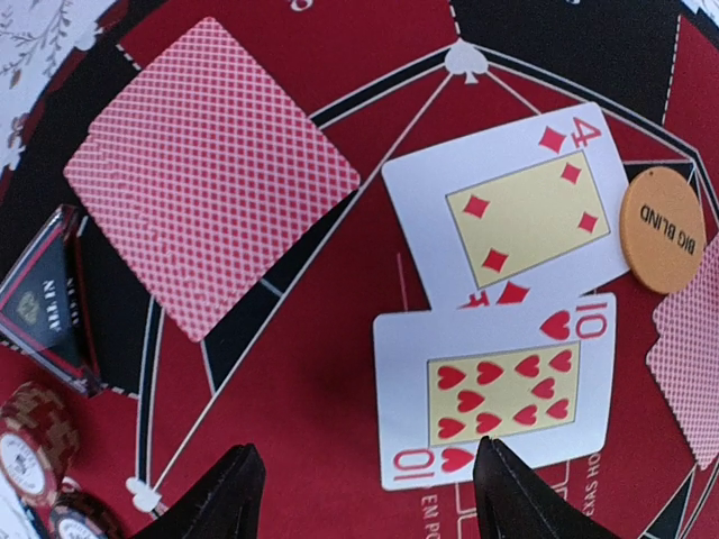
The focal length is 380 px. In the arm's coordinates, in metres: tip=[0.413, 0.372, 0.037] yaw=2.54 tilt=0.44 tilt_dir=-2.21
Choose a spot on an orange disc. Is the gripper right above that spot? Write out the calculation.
Orange disc: pixel (663, 230)
Where the gripper would land: (364, 428)
Offset right in the image ≈ 0.115 m
Offset up in the image ≈ 0.063 m
Image right, in the arm's axes = (cos(yaw), sin(yaw)) = (cos(2.54), sin(2.54)) = (-0.824, 0.566)
Image up, in the arm's axes = (-sin(yaw), cos(yaw)) = (-0.566, -0.824)
Move = offset right * image right + offset up * image up = 0.115 * (-0.824, 0.566) + 0.063 * (-0.566, -0.824) = (-0.130, 0.013) m
Goal = tip + move = (0.413, 0.372) + (-0.130, 0.013) = (0.283, 0.385) m
Length of the move = sqrt((-0.130)^2 + 0.013^2) = 0.131 m
Lined up (within 0.02 m)? 0.131 >= 0.02, so no
